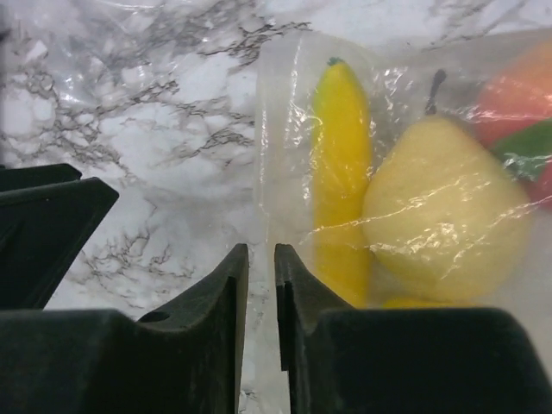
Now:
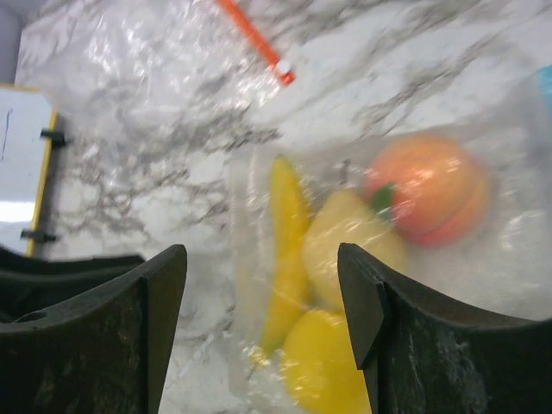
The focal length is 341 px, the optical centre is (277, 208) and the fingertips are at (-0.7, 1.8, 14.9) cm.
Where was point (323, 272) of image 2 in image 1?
[409, 253]
